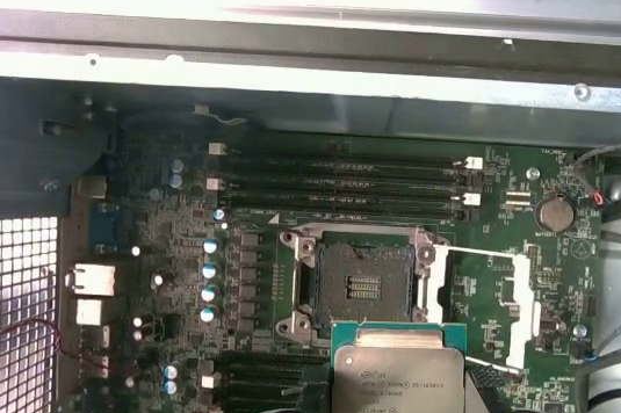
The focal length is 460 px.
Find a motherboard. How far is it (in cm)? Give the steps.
Pixel: (261, 237)
Edges: (133, 287), (598, 281)
Size in the image = sqrt((598 - 133)**2 + (287 - 281)**2) = 465 px
True size ~ 28.8 cm
Distance = focal length * true size / size in the image = 460 * 28.8 / 465 = 28.5 cm
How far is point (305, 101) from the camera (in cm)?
21.4
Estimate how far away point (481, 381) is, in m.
0.136
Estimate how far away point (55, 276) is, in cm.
24.3
